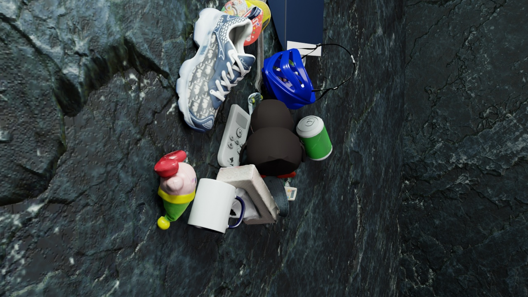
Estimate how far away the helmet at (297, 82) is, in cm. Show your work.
Edges: (265, 89), (352, 56)
Actual size parallel to the image plane ~ 23.9 cm
Apparent size = sqrt((352 - 265)**2 + (89 - 56)**2) = 93 px
Focal length ~ 380 px
Depth = focal length * actual size / apparent size = 380 * 23.9 / 93 = 97.7 cm
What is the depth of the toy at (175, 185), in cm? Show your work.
Edges: (163, 156), (167, 228)
Actual size parallel to the image plane ~ 13.7 cm
Apparent size = sqrt((167 - 163)**2 + (228 - 156)**2) = 72 px
Depth = focal length * actual size / apparent size = 380 * 13.7 / 72 = 72.3 cm
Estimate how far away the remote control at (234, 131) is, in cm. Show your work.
Edges: (239, 106), (222, 167)
Actual size parallel to the image plane ~ 15.1 cm
Apparent size = sqrt((239 - 222)**2 + (167 - 106)**2) = 63 px
Depth = focal length * actual size / apparent size = 380 * 15.1 / 63 = 91.1 cm
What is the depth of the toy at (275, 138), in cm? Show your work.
Edges: (274, 99), (274, 176)
Actual size parallel to the image plane ~ 18.3 cm
Apparent size = 176 - 99 = 77 px
Depth = focal length * actual size / apparent size = 380 * 18.3 / 77 = 90.3 cm
